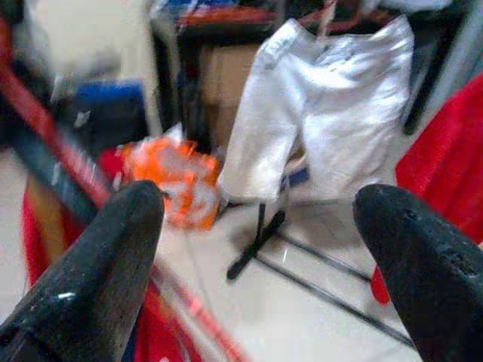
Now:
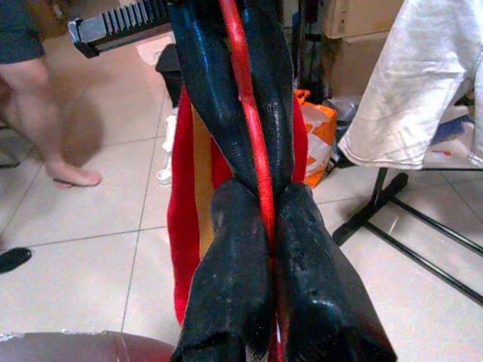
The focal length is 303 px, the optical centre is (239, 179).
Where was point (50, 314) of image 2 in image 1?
out of view
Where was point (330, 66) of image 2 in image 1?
[216, 121]
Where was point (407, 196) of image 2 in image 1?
[286, 229]
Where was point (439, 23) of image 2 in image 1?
[272, 95]
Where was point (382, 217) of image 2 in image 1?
[266, 248]
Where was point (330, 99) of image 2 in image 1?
[217, 148]
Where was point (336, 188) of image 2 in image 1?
[229, 229]
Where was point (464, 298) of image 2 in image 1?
[332, 306]
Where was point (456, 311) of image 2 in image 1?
[327, 318]
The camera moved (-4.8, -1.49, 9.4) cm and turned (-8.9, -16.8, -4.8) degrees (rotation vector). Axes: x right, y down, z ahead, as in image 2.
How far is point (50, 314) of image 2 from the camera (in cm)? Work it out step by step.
Same point in image 1: out of view, so can't triangulate
Depth ≈ 86.9 cm
